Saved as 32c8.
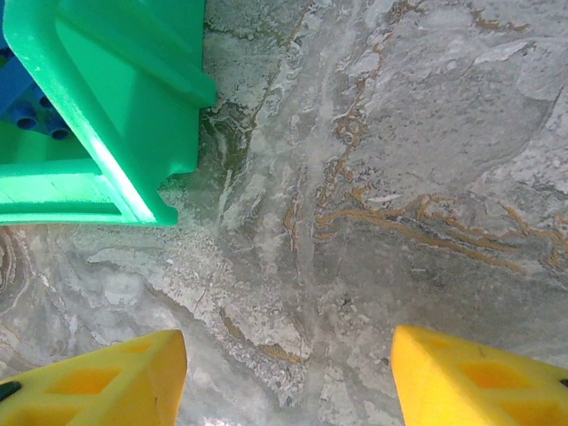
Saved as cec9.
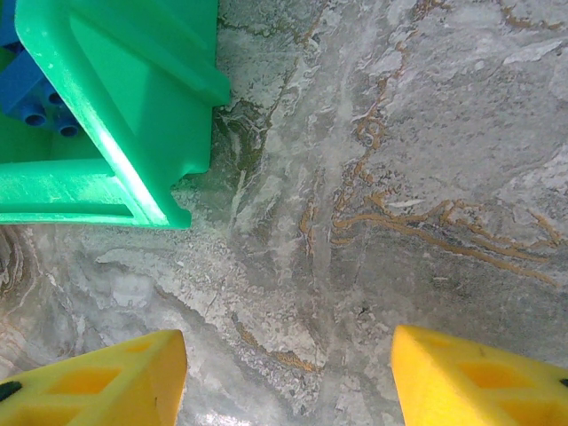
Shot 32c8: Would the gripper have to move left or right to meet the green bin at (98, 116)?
left

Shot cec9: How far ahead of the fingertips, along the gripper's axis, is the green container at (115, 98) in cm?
2.4

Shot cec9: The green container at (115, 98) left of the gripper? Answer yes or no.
Yes.

